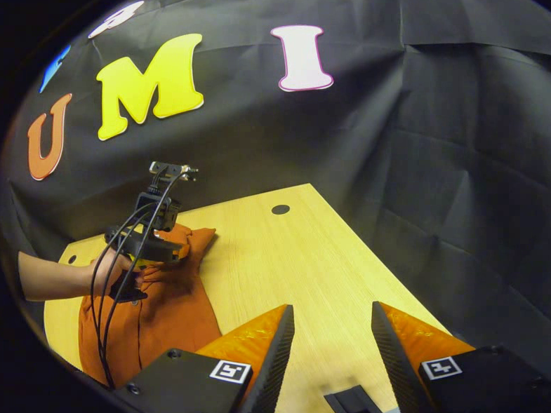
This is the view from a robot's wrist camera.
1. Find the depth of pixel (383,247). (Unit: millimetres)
881 mm
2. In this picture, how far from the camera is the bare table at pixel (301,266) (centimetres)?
42.9 cm
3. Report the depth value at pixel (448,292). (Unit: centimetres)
56.9 cm
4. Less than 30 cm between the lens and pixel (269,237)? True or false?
false
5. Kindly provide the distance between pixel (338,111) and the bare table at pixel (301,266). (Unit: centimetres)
56.3 cm
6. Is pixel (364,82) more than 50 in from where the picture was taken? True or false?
false
